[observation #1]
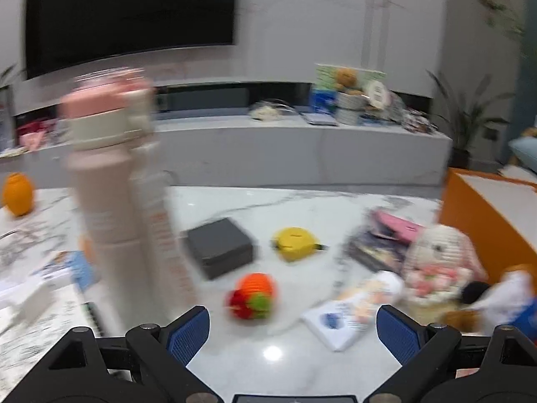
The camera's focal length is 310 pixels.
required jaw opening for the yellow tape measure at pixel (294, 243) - 5 cm
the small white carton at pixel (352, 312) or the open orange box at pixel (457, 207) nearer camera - the small white carton
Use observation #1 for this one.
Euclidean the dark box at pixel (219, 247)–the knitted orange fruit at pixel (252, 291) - 9 cm
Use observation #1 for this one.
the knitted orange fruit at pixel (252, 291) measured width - 5 cm
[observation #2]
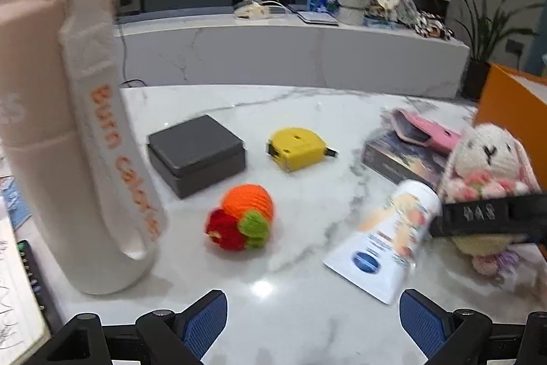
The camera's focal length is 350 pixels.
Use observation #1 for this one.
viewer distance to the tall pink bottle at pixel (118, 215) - 19 cm
